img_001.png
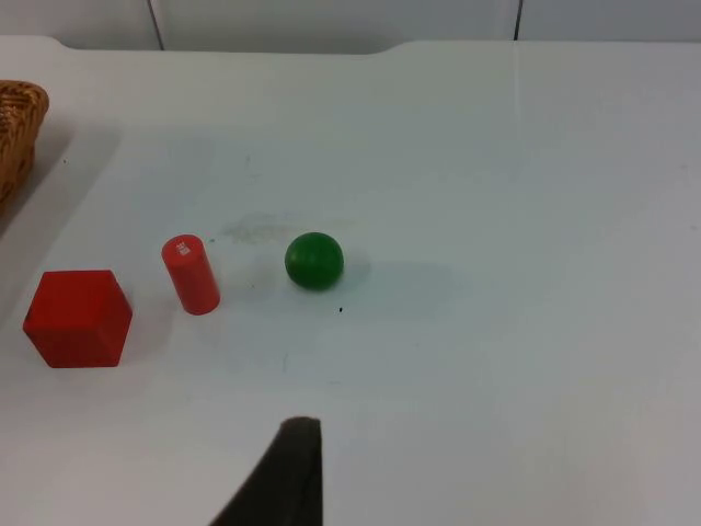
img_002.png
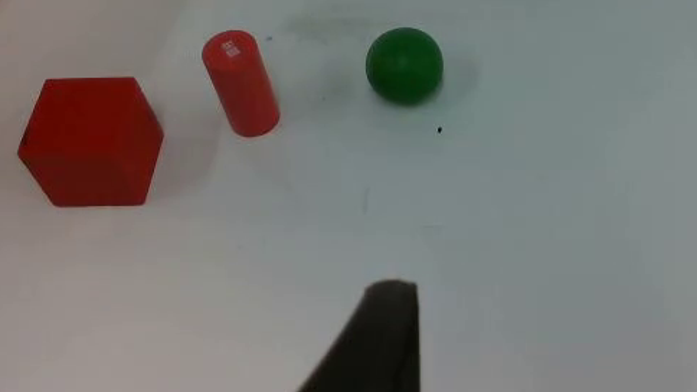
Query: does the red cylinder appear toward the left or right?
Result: left
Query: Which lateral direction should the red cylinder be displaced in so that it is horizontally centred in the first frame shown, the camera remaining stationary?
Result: right
